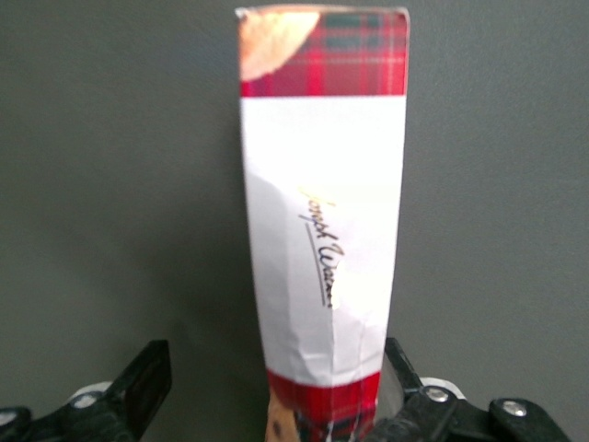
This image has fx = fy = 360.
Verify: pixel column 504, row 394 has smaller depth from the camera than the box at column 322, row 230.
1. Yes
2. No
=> 2
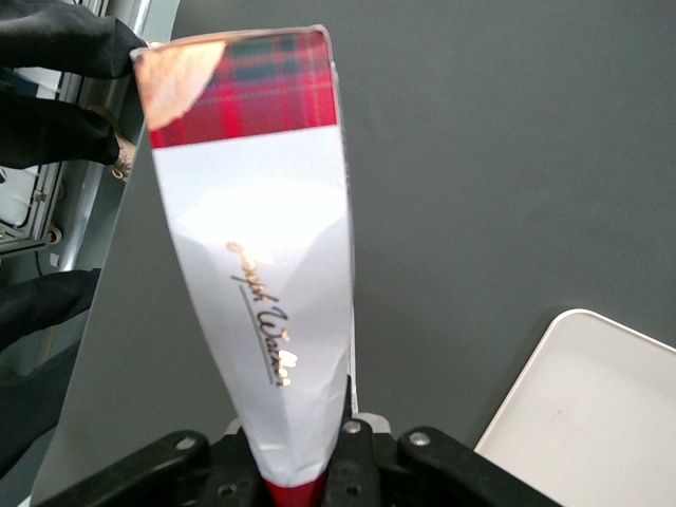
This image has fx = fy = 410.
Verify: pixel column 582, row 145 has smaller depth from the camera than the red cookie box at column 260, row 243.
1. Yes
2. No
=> 2
